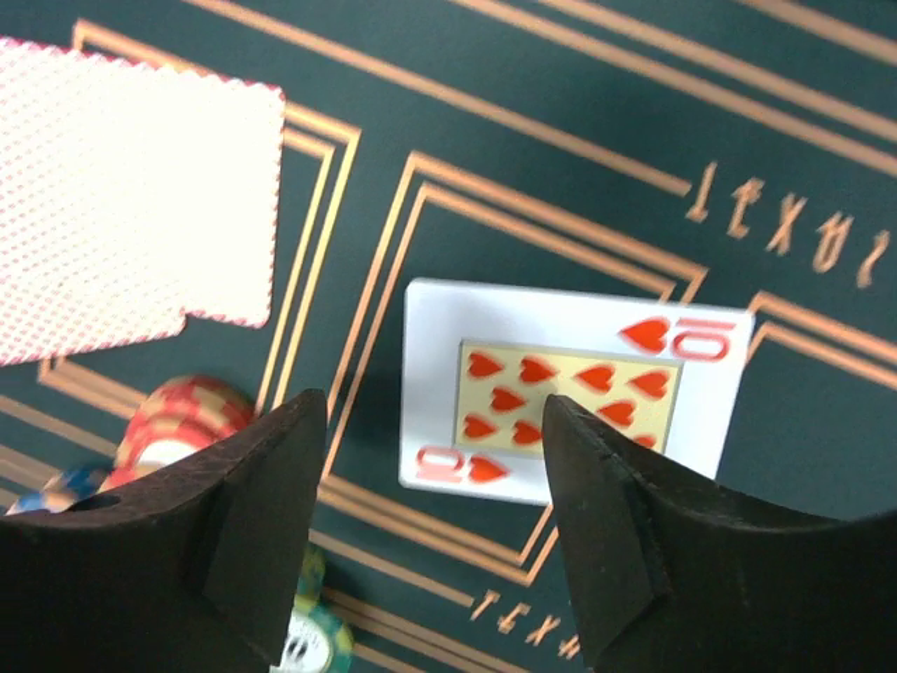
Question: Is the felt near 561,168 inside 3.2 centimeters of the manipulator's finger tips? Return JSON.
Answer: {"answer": false}

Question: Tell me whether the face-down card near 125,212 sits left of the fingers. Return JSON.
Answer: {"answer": true}

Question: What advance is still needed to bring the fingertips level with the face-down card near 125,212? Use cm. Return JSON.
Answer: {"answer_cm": 4.3}

